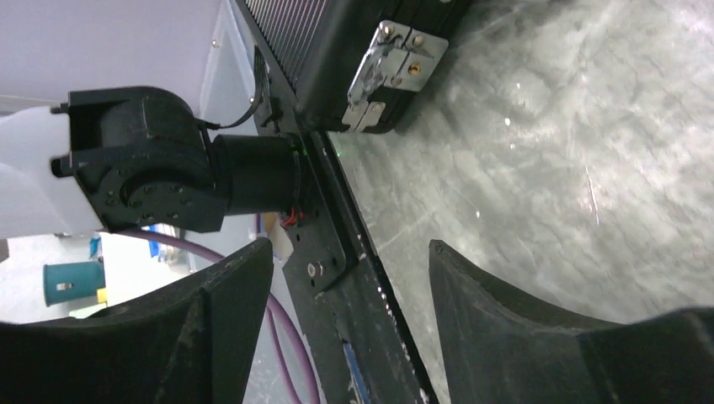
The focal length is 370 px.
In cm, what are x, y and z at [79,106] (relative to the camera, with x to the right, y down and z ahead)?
(-16.7, -5.5, 21.2)

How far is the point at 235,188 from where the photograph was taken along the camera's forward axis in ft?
0.84

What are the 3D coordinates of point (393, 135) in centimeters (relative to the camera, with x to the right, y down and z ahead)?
(1.8, -3.9, 22.0)

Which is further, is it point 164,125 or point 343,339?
point 343,339

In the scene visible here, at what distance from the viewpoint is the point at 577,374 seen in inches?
1.95

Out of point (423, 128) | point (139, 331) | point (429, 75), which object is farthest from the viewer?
point (423, 128)

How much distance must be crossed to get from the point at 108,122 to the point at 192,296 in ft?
0.59

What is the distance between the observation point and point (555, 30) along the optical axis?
0.14 meters

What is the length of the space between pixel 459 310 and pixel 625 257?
71 mm

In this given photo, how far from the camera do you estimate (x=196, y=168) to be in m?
0.22

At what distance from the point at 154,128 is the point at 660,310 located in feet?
0.83

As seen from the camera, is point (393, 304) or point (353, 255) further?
point (353, 255)

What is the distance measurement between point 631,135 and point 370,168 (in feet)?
0.48

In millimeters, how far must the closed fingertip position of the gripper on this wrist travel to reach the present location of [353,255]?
105

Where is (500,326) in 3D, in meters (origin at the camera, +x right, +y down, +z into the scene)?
(0.026, 0.024, 0.069)

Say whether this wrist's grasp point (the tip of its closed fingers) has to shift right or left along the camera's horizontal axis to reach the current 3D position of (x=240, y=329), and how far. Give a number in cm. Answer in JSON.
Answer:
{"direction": "left", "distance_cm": 3.2}

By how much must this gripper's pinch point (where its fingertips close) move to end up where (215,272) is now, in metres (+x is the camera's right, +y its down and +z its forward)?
(-0.037, 0.002, -0.045)

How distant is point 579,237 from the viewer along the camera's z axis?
137mm

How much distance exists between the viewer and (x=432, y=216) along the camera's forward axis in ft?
0.65

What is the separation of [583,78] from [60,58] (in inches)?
22.35

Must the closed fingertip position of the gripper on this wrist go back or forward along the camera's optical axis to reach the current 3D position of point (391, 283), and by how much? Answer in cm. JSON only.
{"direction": "forward", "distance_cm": 7.9}

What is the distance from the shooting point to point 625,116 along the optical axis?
0.12m

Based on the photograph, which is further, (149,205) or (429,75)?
(149,205)

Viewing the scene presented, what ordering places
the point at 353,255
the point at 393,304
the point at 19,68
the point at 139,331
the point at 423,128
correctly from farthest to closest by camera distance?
1. the point at 19,68
2. the point at 353,255
3. the point at 393,304
4. the point at 423,128
5. the point at 139,331

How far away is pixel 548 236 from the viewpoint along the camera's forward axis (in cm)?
14.7

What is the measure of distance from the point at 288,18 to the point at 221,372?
0.16m

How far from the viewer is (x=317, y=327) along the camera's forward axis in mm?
300
